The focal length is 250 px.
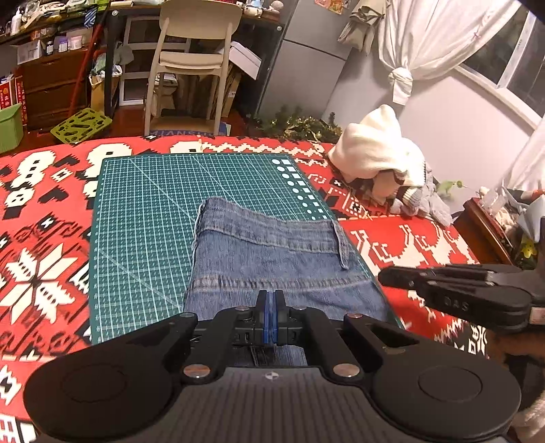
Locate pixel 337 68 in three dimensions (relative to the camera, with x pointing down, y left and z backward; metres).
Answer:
(-1.162, -0.443, -1.423)

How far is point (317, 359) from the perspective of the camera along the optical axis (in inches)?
2.77

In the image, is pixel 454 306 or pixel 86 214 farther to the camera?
pixel 86 214

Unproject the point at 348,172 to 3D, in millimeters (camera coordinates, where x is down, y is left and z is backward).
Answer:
(-106, -125, -396)

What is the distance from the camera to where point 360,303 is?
0.231m

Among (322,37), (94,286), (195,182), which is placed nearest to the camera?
(94,286)

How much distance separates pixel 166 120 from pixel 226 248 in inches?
57.81

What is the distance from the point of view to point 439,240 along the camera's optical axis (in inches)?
15.73

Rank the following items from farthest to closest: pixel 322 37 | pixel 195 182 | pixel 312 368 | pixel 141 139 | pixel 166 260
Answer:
1. pixel 322 37
2. pixel 141 139
3. pixel 195 182
4. pixel 166 260
5. pixel 312 368

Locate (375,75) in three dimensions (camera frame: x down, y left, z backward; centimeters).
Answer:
(-105.4, -67.2, -130.3)

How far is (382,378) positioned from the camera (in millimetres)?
53

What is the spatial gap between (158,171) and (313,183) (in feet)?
0.762

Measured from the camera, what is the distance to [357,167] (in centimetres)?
36.9

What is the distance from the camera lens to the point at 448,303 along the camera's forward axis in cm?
14.4

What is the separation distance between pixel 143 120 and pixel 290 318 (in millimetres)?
1629

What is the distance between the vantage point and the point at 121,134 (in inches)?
45.81

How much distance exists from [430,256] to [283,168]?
281mm

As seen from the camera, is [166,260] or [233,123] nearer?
[166,260]

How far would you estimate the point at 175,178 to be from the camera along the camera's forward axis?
1.001 feet

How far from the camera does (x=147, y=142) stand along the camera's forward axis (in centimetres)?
34.3

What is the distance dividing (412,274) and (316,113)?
1.758m

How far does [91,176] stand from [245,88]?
1.589 meters

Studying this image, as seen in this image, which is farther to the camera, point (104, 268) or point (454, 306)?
point (104, 268)
